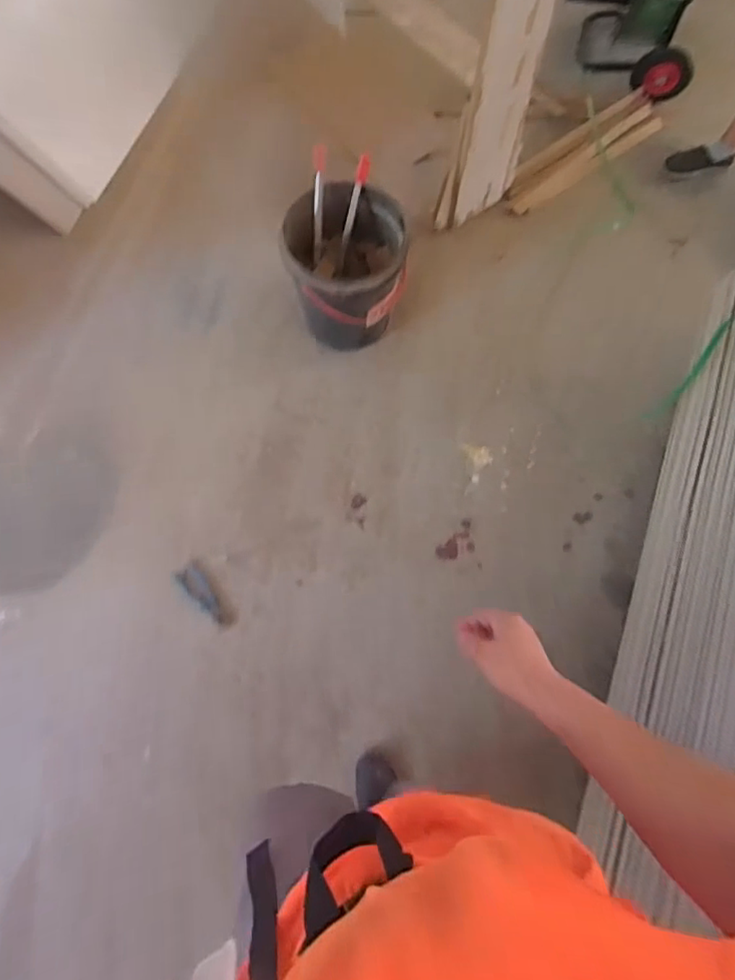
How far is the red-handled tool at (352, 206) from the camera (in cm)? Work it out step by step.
Edges: (366, 154), (339, 271)
Actual span parallel to the image plane ≈ 32.8 cm
Span in the image = √((366 - 339)² + (271 - 154)²) = 120 px
Focal length ≈ 570 px
Distance = focal length · actual span / span in the image = 570 · 32.8 / 120 = 155.8 cm
